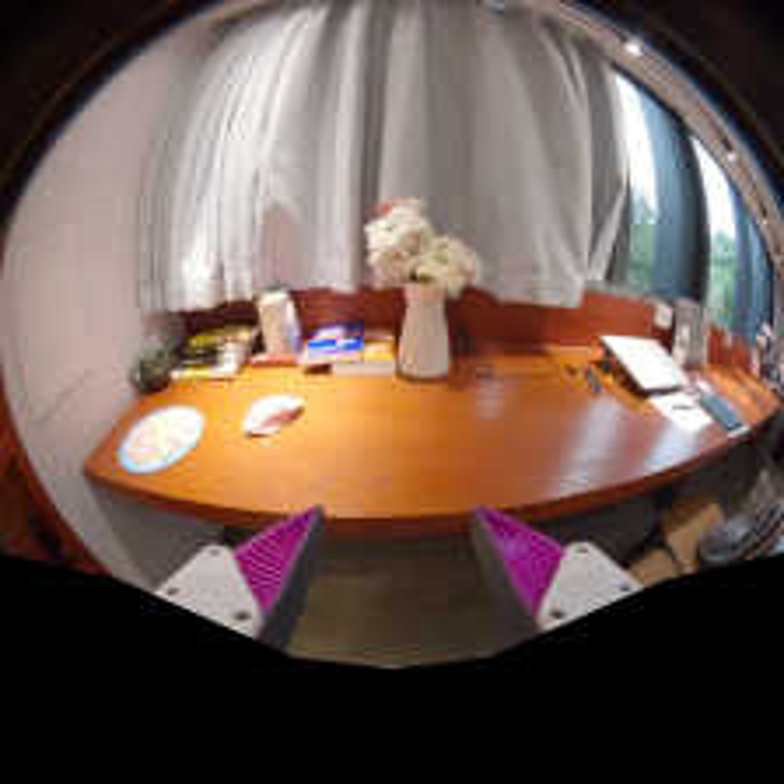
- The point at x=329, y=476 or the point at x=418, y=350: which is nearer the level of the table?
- The point at x=329, y=476.
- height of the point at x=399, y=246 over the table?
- 29.4 centimetres.
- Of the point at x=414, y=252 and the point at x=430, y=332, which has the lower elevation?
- The point at x=430, y=332.
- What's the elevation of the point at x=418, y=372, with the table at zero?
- 1.8 centimetres.
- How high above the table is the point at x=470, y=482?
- 0.0 centimetres.
